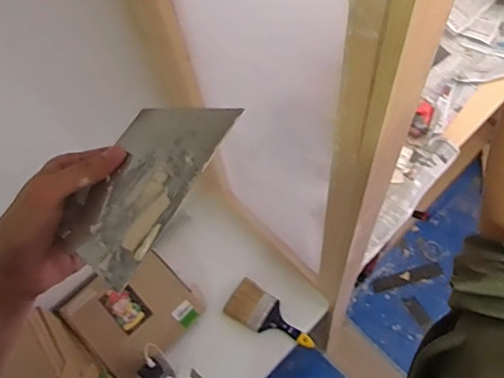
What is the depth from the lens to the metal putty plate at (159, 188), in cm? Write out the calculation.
Edge pixels: (239, 108), (113, 290)
Physical span across the line of sight ≈ 15.5 cm
Span in the image = √((239 − 113)² + (290 − 108)²) = 221 px
Focal length ≈ 500 px
Distance = focal length × physical span / span in the image = 500 × 15.5 / 221 = 35.1 cm
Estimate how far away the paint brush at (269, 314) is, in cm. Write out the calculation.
Edge pixels: (233, 291), (313, 348)
Physical span across the line of sight ≈ 26.6 cm
Span in the image = √((313 − 233)² + (348 − 291)²) = 98 px
Distance = focal length × physical span / span in the image = 500 × 26.6 / 98 = 135.7 cm
